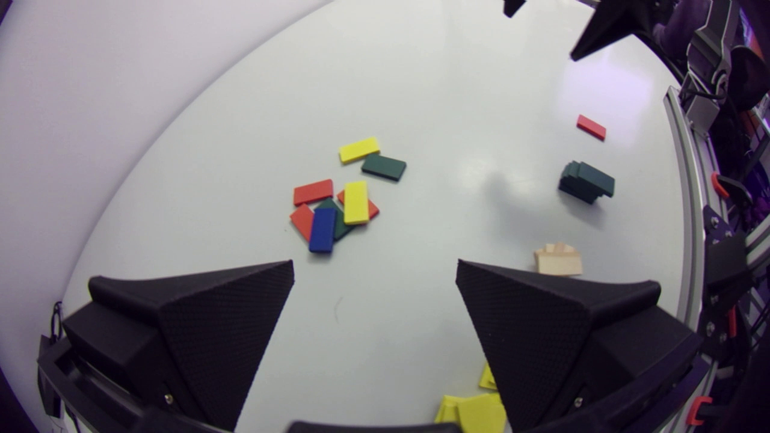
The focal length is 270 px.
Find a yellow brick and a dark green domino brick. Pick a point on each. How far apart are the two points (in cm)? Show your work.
Yellow brick: at (362, 148), depth ≈ 29.1 cm
Dark green domino brick: at (386, 167), depth ≈ 27.0 cm
Difference in the image plane ≈ 3.4 cm
Depth difference = 29.1 - 27.0 = 2.1 cm
Straight-line distance = √(difference in the image plane² + depth difference²) = √(3.4² + 2.1²) = 4.0 cm
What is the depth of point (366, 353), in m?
0.18
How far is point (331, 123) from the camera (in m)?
0.33
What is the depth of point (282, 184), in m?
0.29
